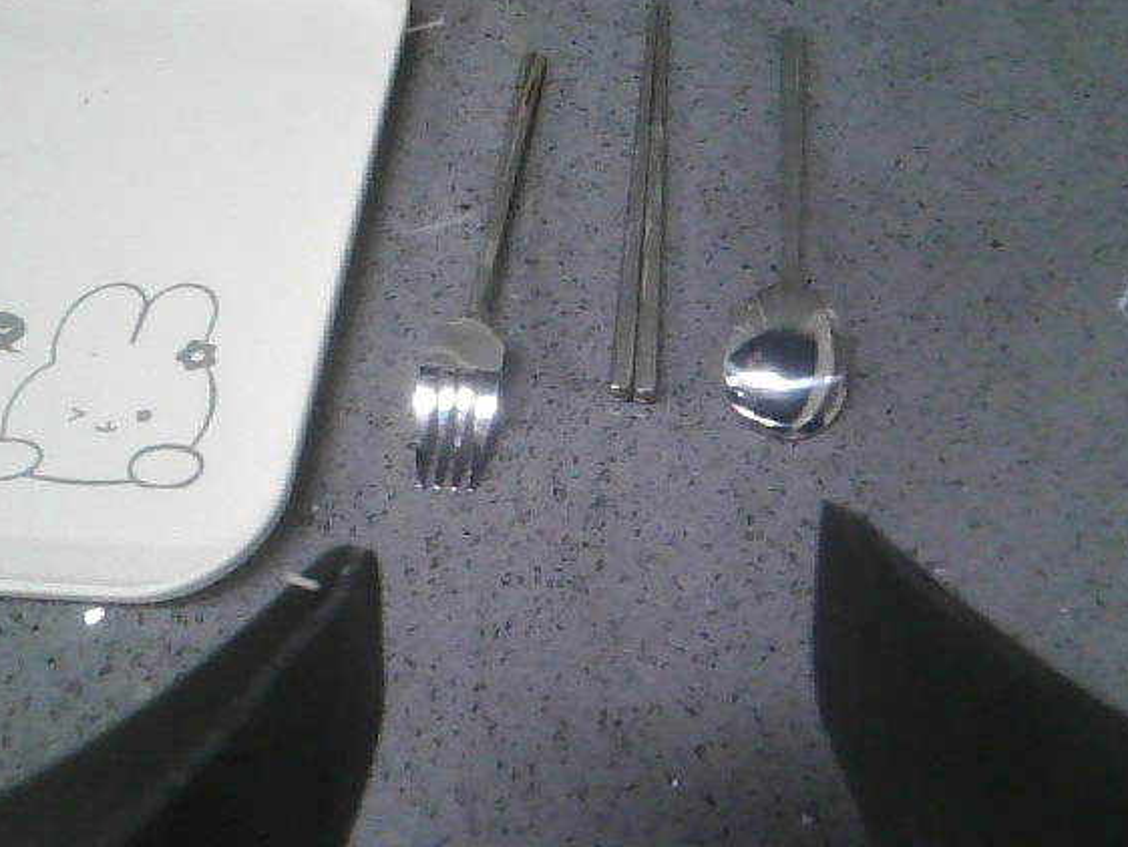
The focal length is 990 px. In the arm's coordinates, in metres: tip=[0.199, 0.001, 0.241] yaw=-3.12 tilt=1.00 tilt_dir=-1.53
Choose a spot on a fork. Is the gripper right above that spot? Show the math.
Fork: pixel (475, 334)
Spot straight below the gripper: (628, 839)
Offset right in the image ≈ -0.043 m
Offset up in the image ≈ 0.137 m
Image right, in the arm's axes = (cos(yaw), sin(yaw)) = (cos(-3.12), sin(-3.12)) = (-1.000, -0.022)
Image up, in the arm's axes = (-sin(yaw), cos(yaw)) = (0.022, -1.000)
Move = offset right · image right + offset up · image up = -0.043 · (-1.000, -0.022) + 0.137 · (0.022, -1.000) = (0.046, -0.136) m
Target = tip + move = (0.199, 0.001) + (0.046, -0.136) = (0.245, -0.135) m
Length of the move = √(0.046² + (-0.136)²) = 0.144 m
Lined up (within 0.02 m)? 0.144 ≥ 0.02, so no
